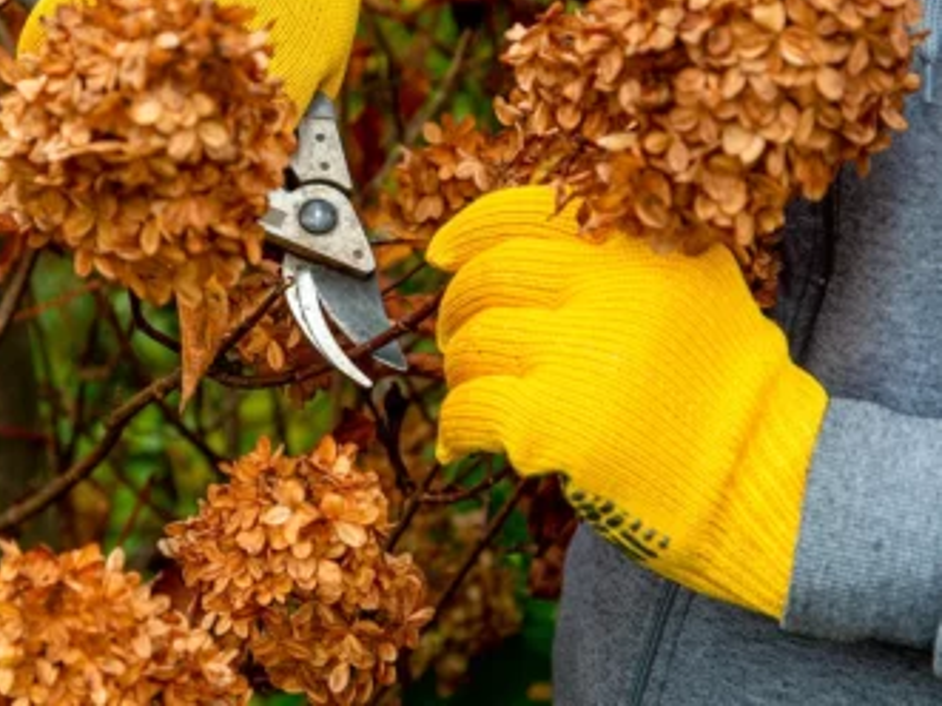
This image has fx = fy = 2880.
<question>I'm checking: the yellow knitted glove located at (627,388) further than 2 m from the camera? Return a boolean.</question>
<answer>false</answer>
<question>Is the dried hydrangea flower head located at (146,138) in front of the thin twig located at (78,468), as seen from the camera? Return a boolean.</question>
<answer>true</answer>
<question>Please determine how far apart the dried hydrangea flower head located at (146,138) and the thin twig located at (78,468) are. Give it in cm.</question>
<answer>~32 cm</answer>
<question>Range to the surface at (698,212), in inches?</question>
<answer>~32 in</answer>
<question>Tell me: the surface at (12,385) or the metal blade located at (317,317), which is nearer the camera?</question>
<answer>the metal blade located at (317,317)</answer>
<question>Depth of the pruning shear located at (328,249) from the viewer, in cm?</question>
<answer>~92 cm</answer>
